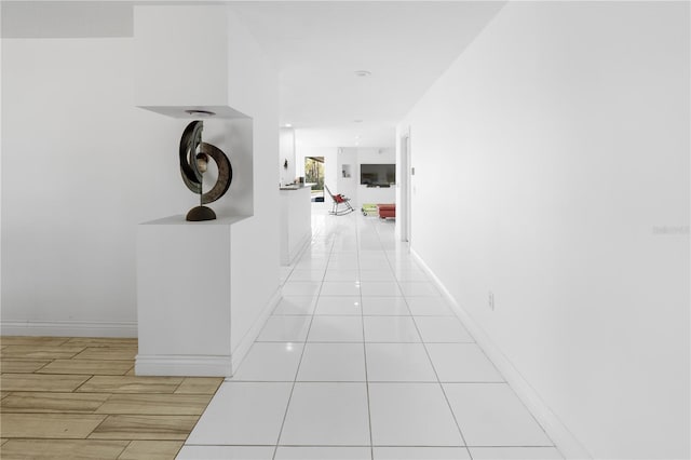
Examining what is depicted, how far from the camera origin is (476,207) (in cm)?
342

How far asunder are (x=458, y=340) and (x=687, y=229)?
223 cm

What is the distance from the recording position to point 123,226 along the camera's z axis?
3.41 m

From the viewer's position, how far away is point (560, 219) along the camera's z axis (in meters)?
2.00

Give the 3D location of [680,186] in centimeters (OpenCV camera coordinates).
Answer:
(100, -13, 128)

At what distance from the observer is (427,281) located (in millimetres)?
5277

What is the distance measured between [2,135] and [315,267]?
148 inches

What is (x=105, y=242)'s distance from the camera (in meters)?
3.42

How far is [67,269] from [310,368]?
218 cm

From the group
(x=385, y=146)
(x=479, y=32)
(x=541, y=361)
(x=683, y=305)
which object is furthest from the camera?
(x=385, y=146)

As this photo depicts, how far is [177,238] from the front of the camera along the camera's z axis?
2773 mm

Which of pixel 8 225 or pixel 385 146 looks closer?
pixel 8 225

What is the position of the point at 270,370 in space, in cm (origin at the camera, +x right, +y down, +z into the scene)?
(-49, 93, 282)

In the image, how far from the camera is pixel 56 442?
207cm

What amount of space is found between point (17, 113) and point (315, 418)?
328 centimetres

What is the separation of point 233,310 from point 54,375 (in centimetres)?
121

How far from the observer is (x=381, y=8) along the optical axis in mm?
2766

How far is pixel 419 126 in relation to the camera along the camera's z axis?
6270mm

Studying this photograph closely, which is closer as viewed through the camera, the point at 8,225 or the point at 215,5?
the point at 215,5

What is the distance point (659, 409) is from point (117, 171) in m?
3.60

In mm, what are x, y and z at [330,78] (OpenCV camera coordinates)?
(-161, -1678, 4746)

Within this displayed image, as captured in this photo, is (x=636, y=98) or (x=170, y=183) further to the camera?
(x=170, y=183)

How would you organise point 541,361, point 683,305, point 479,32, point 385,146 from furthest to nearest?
point 385,146
point 479,32
point 541,361
point 683,305
